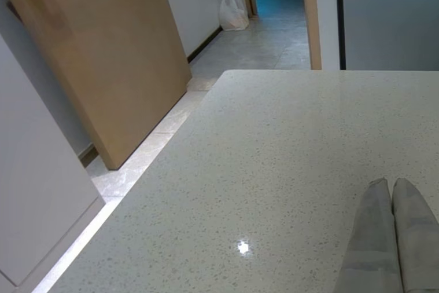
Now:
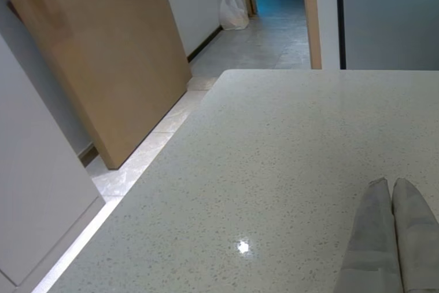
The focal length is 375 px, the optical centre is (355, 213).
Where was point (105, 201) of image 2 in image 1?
[105, 202]
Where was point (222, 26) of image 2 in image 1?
[222, 27]
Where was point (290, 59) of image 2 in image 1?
[290, 59]
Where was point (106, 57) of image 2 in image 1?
[106, 58]
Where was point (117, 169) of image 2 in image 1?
[117, 169]
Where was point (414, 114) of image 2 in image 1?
[414, 114]
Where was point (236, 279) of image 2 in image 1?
[236, 279]
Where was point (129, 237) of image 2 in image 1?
[129, 237]
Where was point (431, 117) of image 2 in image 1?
[430, 117]
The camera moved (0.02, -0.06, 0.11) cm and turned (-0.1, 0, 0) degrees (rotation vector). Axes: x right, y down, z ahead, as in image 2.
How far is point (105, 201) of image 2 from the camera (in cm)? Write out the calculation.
In image 1: (105, 202)
Lens distortion: small
Without the rotation = (105, 202) rotated by (0.1, 0, 0) degrees = (105, 201)
Parallax in x = 105 - 105 = 0 px, too small to triangulate
Estimated depth ≈ 192.9 cm
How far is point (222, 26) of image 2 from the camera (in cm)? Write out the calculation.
In image 1: (222, 27)
Lens distortion: small
Without the rotation = (222, 27) rotated by (0.1, 0, 0) degrees = (222, 26)
Parallax in x = 222 - 222 = 0 px, too small to triangulate
Estimated depth ≈ 421.1 cm
